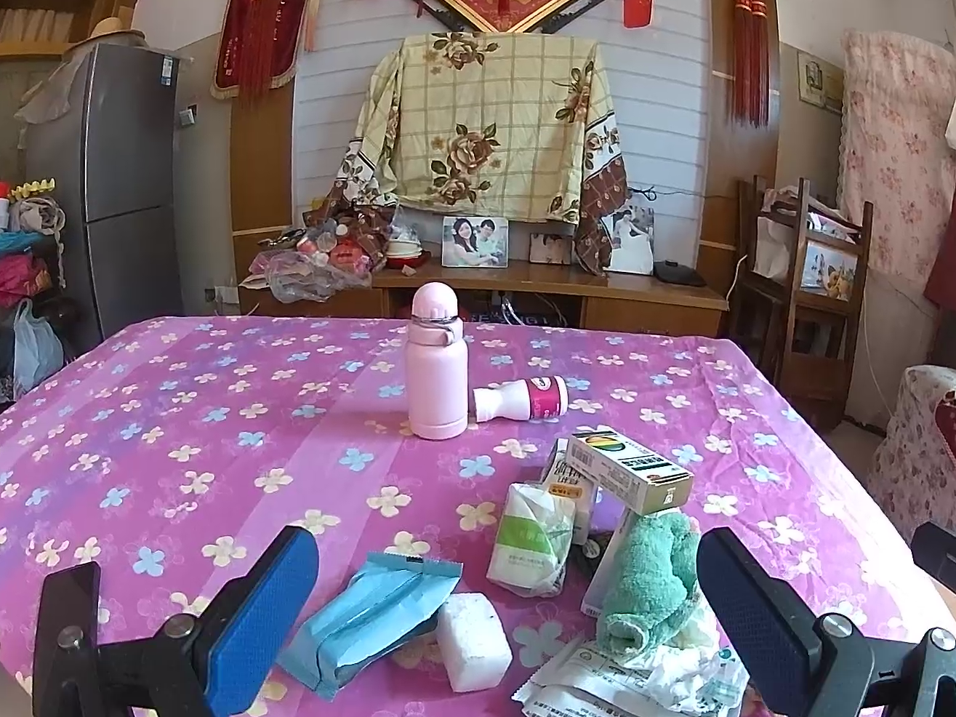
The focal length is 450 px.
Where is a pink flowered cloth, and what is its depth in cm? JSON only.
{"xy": [171, 449], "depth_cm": 43.0}
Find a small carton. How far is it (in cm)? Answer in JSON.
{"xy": [648, 482], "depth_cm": 29.3}
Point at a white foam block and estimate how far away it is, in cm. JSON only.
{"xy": [470, 636], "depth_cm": 22.7}
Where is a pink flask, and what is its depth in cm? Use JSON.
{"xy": [438, 354], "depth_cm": 44.7}
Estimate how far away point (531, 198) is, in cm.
153.7
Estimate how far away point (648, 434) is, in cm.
51.7
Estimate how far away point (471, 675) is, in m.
0.218
